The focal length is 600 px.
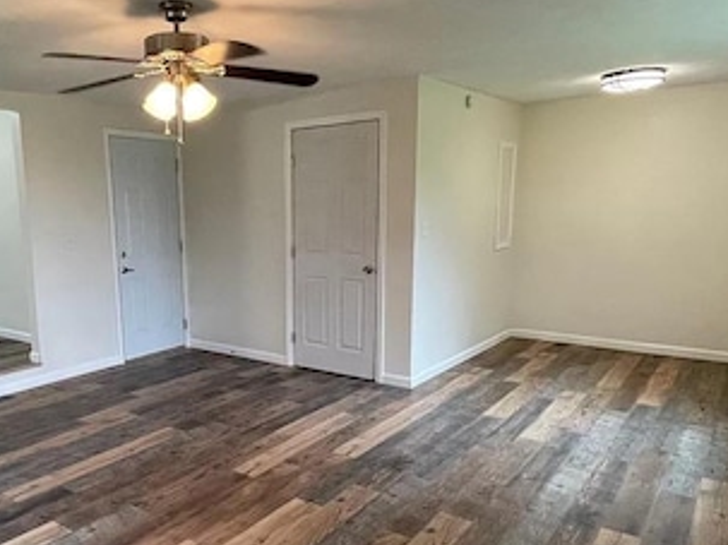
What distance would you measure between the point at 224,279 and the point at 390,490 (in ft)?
10.9

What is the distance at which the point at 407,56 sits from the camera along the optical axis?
13.3 ft

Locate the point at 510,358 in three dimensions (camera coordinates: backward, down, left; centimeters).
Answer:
(-602, 86, -129)

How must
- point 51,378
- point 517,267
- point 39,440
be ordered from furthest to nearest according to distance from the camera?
point 517,267
point 51,378
point 39,440

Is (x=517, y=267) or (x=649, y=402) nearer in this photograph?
(x=649, y=402)

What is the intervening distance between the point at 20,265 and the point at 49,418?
2.64 metres

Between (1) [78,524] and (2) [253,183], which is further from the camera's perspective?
(2) [253,183]

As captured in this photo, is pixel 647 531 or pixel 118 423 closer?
pixel 647 531

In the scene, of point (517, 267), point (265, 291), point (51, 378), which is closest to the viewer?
point (51, 378)

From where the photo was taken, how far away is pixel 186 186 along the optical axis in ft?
19.8

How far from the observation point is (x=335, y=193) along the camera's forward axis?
5.20 meters

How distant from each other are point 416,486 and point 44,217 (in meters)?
3.65

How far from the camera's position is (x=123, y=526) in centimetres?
264

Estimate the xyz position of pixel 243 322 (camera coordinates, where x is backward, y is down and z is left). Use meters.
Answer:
(-5.87, 0.52, 1.24)

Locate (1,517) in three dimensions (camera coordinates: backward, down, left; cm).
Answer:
(-262, 122, 181)

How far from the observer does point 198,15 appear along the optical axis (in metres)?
2.85

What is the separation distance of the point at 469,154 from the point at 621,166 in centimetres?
156

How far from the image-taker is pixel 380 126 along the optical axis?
4927mm

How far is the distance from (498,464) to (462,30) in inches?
94.3

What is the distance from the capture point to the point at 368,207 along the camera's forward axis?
5051mm

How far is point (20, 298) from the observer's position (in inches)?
235

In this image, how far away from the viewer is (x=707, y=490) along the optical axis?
341 cm

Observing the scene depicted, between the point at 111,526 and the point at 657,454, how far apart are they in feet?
10.3
